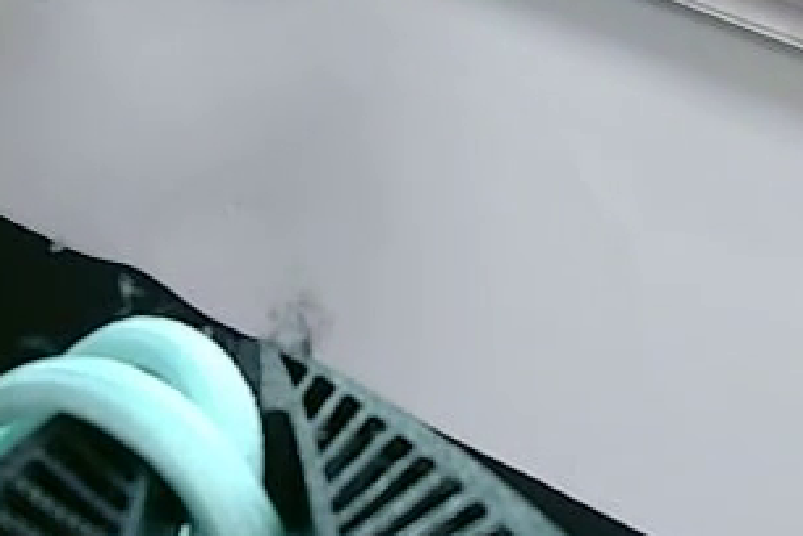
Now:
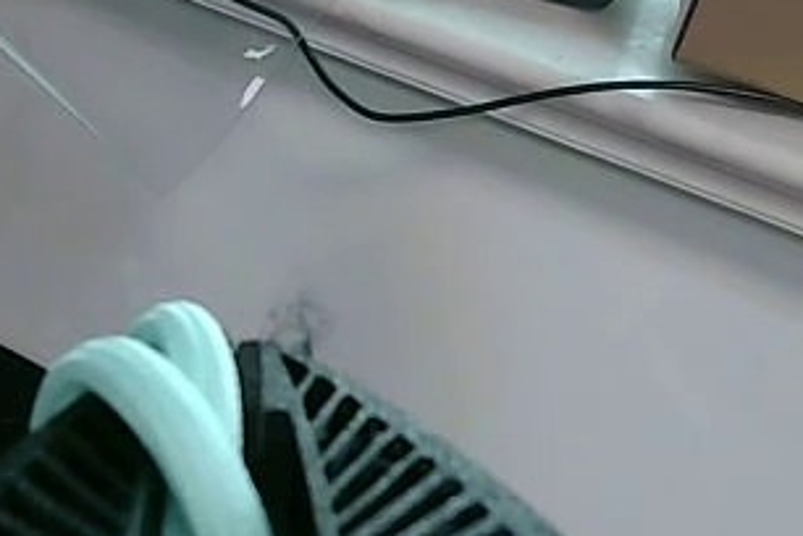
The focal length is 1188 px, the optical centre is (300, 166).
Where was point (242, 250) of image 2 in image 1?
[145, 62]
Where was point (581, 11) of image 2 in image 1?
out of view
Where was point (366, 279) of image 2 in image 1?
[277, 89]
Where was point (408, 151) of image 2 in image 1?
out of view
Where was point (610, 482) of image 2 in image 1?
[533, 290]
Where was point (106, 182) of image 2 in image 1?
out of view
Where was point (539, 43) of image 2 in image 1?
out of view
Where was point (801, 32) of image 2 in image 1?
out of view
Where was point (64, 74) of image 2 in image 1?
out of view
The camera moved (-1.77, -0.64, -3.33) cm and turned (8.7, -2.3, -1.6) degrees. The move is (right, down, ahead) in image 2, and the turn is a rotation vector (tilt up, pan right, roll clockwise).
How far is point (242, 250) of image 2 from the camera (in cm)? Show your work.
Match in image 1: (145, 62)
Lens distortion: small
Corrected for the turn = (145, 62) rotated by (-8.7, 2.3, 1.6) degrees = (194, 239)
Disparity in x = 194 − 242 = -48 px
Pixels from centre = 194 − 300 = -106 px
Depth = (focal length × move right − pixels from centre × move ahead) ÷ disparity = (1188 × (-1.77) − (-106) × (-3.33)) ÷ (-48) = (-2102.76 − 352.98) ÷ (-48) = -2455.74 ÷ (-48) = 51.2 cm
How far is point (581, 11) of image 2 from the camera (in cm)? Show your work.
Match in image 1: out of view, so can't triangulate
Estimated depth ≈ 42.7 cm
